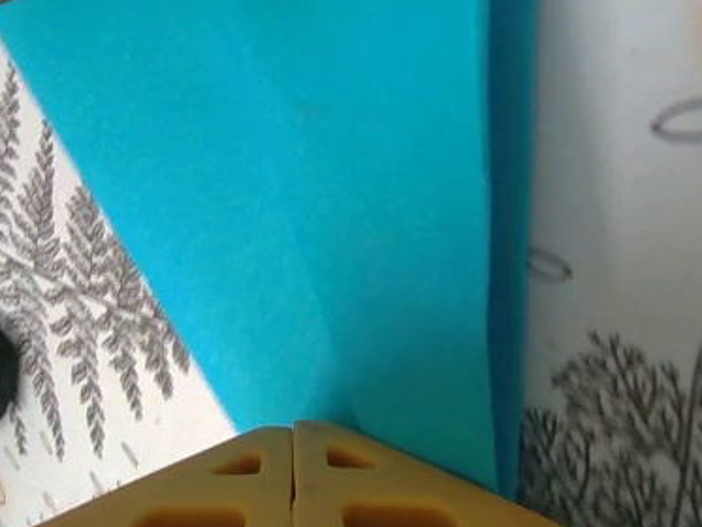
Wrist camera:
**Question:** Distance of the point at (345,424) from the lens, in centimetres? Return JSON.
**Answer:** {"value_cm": 9.7}

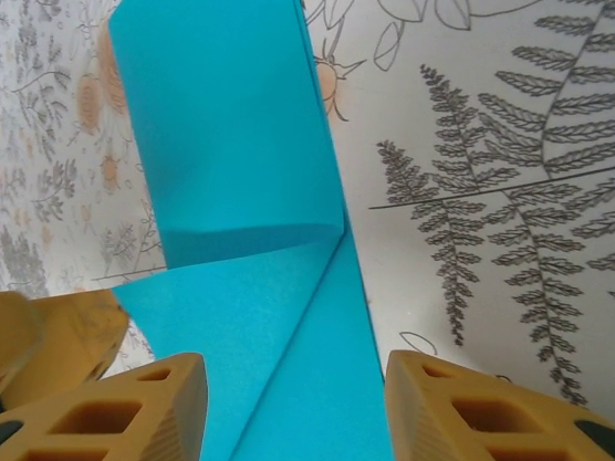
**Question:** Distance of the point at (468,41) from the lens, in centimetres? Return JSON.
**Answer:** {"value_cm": 8.5}

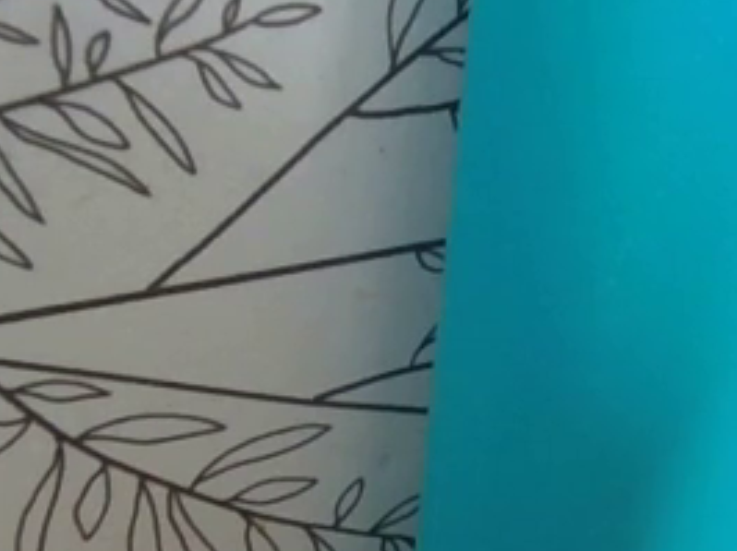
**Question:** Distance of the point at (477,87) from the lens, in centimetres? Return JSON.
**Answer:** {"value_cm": 6.9}

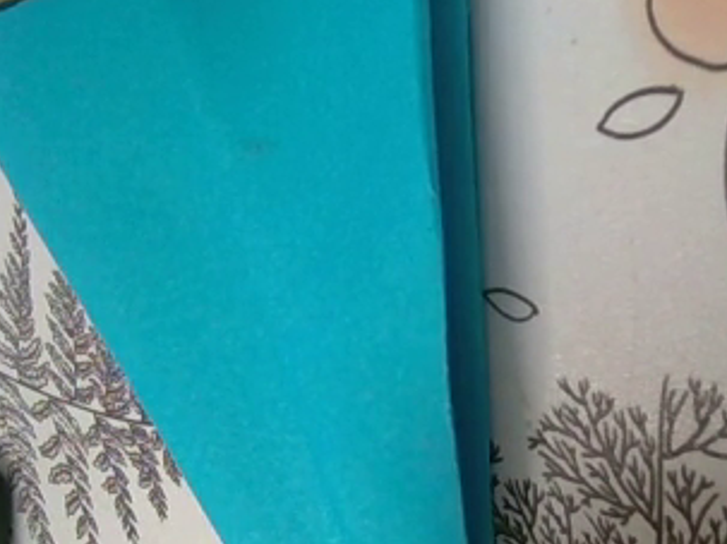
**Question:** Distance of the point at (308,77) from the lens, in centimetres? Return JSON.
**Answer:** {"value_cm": 8.7}

